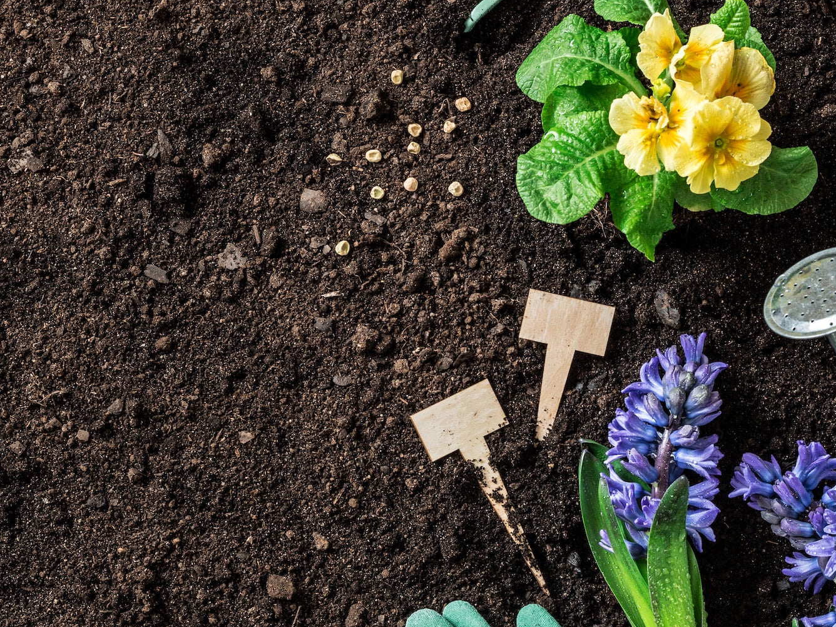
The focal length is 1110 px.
Q1. In the real world, how long is the blank plant marker at column 472, row 445?
[A] 55 mm [B] 113 mm [C] 27 mm [D] 13 mm
A1. [B]

Q2. Grasp planning: width of the blank plant marker at column 472, row 445?
[A] 27 mm [B] 75 mm [C] 45 mm
A2. [C]

Q3. How far apart are the blank plant marker at column 472, row 445 and the hyacinth green leaf at column 630, row 587 in real space, point to point?
[A] 176 mm [B] 107 mm
A3. [B]

Q4. If I'm looking through this camera, how far away is the hyacinth green leaf at column 630, row 587?
[A] 1154 mm [B] 545 mm
A4. [B]

